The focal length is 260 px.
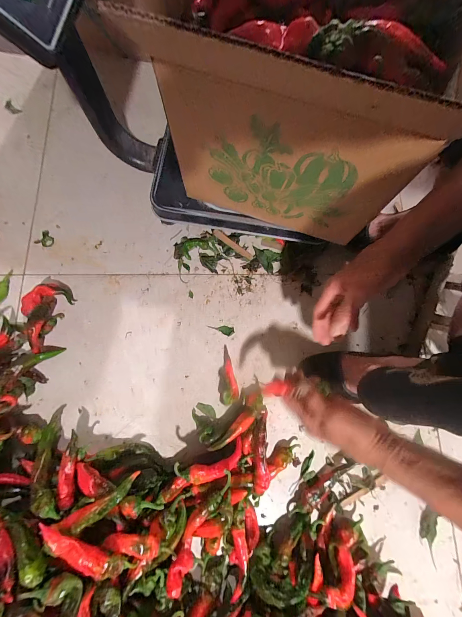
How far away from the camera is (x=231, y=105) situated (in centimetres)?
27.0

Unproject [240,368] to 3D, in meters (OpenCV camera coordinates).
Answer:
(0.018, 0.111, 0.485)

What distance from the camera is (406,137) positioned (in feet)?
0.79

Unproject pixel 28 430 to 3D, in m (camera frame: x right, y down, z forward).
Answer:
(-0.337, 0.204, 0.434)

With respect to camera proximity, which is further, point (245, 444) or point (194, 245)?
point (194, 245)

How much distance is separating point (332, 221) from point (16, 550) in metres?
0.61

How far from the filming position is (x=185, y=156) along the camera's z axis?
1.161 feet

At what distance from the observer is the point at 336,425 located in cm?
30.5

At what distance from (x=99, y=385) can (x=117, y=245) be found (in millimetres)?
272

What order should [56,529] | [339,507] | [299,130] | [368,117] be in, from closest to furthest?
[368,117] → [299,130] → [56,529] → [339,507]

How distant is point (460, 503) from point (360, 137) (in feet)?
1.19

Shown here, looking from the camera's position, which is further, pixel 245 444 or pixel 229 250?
pixel 229 250

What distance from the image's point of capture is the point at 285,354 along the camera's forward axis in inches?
19.42

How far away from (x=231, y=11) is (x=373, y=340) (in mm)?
529

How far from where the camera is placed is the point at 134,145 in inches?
19.24

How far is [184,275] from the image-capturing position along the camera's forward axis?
0.52 meters

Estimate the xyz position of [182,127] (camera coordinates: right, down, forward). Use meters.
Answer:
(-0.058, -0.217, 0.312)

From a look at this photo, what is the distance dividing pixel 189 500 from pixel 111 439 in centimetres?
16.6

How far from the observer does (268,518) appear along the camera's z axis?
0.44 meters

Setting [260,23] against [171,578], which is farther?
[171,578]

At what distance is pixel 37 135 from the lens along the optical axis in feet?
1.74

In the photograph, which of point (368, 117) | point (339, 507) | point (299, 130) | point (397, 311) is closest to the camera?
point (368, 117)

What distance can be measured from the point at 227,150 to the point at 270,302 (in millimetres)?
278
